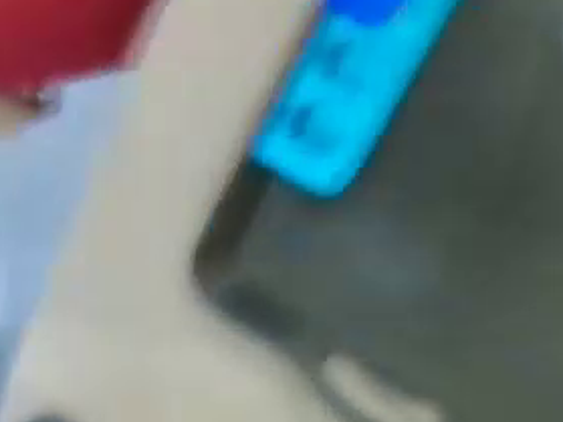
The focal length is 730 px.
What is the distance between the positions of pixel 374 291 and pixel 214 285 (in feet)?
0.319

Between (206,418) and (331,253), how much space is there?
0.493 ft

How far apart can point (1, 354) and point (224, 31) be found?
147.6 centimetres

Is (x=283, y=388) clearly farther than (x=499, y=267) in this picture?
Yes

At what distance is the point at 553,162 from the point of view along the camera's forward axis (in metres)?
0.394

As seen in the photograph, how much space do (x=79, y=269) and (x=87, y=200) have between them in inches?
1.94

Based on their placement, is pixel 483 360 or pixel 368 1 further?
pixel 483 360

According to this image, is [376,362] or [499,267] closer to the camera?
[499,267]

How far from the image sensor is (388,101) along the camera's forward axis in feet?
1.282

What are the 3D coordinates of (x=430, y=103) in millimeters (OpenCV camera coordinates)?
(83, -62, 407)

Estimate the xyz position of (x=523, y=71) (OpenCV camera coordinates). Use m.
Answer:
(0.133, -0.080, 0.391)

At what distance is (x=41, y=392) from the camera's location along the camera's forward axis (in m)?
0.525

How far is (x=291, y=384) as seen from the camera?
1.527 ft

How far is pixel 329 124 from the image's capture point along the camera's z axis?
1.233ft

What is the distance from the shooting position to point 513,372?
420 mm

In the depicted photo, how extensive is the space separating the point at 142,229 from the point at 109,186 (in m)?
0.036

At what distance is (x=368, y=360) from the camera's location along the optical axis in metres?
0.445

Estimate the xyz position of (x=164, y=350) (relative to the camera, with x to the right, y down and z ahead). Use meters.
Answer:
(-0.080, 0.093, 0.488)

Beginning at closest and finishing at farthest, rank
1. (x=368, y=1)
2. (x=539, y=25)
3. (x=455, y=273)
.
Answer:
(x=368, y=1), (x=539, y=25), (x=455, y=273)

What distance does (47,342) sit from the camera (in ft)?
1.690

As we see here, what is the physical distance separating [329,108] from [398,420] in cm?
20.7

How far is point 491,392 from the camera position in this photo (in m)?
0.426

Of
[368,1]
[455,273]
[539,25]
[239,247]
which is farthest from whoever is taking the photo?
[239,247]
